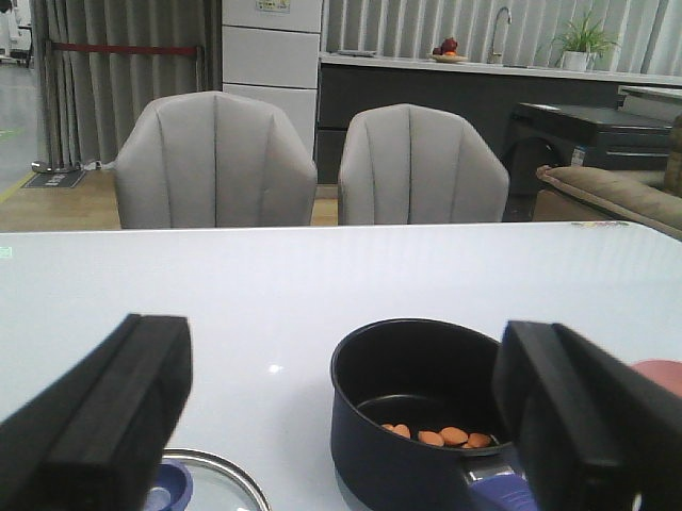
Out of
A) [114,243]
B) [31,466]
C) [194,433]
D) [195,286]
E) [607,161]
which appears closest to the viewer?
[31,466]

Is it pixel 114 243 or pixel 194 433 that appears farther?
pixel 114 243

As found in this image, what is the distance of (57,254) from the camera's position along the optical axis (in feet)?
2.54

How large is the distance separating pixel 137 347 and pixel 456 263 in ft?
2.65

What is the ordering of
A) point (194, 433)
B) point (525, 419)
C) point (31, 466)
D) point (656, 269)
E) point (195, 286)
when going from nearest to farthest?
point (31, 466), point (525, 419), point (194, 433), point (195, 286), point (656, 269)

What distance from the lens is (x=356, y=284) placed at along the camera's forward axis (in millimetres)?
763

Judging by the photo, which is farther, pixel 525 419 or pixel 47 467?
pixel 525 419

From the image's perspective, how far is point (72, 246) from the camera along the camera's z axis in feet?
2.65

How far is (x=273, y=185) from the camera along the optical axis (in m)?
1.35

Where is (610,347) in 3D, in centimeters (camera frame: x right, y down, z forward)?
(33.4, 14.4, 65.6)

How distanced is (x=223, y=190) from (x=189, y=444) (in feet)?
3.25

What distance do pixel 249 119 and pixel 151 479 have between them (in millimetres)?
1342

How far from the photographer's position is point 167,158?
4.241 feet

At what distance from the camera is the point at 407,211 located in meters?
1.50

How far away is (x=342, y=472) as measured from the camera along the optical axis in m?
0.42

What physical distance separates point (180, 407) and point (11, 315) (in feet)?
2.08

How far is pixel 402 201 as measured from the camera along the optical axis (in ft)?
4.86

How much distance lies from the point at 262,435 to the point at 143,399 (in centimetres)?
42.0

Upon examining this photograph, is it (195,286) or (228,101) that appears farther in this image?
(228,101)

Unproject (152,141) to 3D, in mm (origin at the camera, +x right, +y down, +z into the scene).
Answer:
(-453, -218, 1258)

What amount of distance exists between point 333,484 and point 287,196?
0.97 m

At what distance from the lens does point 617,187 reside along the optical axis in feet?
5.60

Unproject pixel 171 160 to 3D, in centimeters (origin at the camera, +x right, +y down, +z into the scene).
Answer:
(-42.3, -17.8, 129.8)
